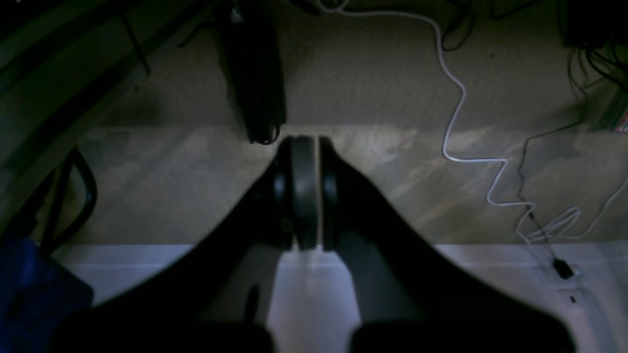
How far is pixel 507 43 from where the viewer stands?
52.6cm

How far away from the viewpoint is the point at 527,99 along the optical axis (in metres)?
0.61

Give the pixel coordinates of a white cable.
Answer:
(456, 113)

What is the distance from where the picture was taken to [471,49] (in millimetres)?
532
